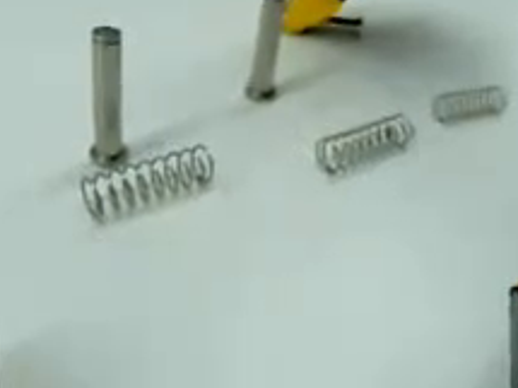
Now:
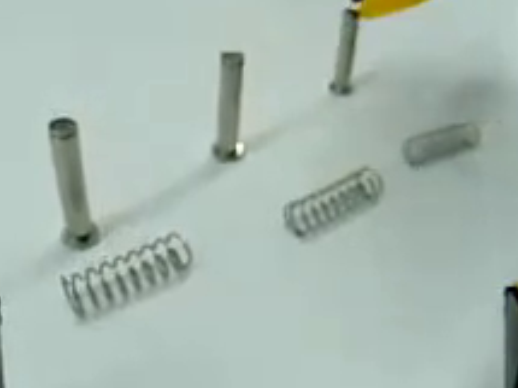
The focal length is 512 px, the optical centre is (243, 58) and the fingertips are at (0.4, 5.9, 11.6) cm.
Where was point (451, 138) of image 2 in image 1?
[479, 100]
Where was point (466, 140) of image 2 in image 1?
[492, 106]
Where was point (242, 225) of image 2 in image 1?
[270, 158]
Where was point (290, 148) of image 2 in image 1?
[320, 95]
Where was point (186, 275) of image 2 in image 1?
[210, 190]
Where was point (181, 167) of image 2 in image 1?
[212, 105]
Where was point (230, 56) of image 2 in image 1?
out of view
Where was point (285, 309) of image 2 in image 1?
[313, 239]
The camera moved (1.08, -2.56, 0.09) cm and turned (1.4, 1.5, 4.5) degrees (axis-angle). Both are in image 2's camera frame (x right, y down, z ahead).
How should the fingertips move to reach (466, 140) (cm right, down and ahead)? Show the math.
Same point in image 1: (492, 106)
Lens distortion: too large to triangulate
Estimated depth ≈ 28.3 cm
Right of the camera ≈ 13.3 cm
Down from the camera ≈ 4.9 cm
From the fingertips = (right, down, depth) - fingertips = (13.3, 4.9, 28.3) - (0.4, 5.9, 11.6) = (12.9, -1.0, 16.7) cm
Between the fingers? no
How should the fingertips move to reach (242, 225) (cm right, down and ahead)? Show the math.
Same point in image 1: (270, 158)
Lens distortion: too large to triangulate
Estimated depth ≈ 22.2 cm
Right of the camera ≈ -0.1 cm
Down from the camera ≈ 7.5 cm
From the fingertips = (right, down, depth) - fingertips = (-0.1, 7.5, 22.2) - (0.4, 5.9, 11.6) = (-0.5, 1.6, 10.6) cm
Between the fingers? no
